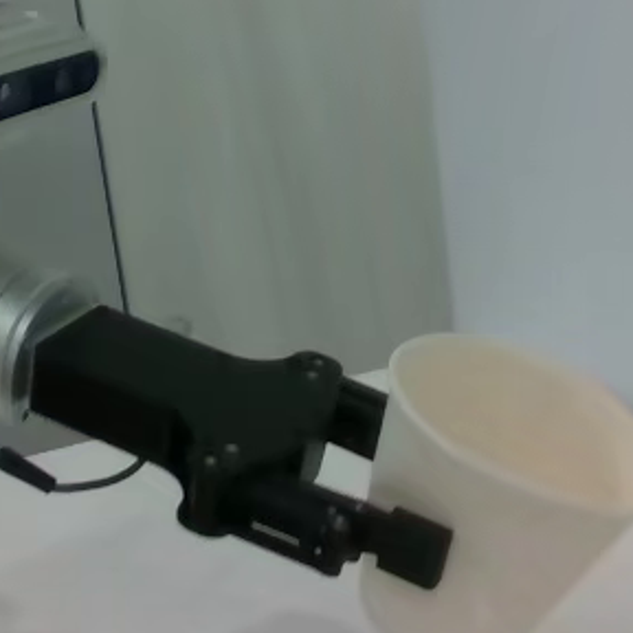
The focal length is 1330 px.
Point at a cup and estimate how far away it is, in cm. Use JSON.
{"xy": [502, 442], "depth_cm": 47.7}
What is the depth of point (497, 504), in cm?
41.5
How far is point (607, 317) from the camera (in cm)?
80.6
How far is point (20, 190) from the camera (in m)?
2.011
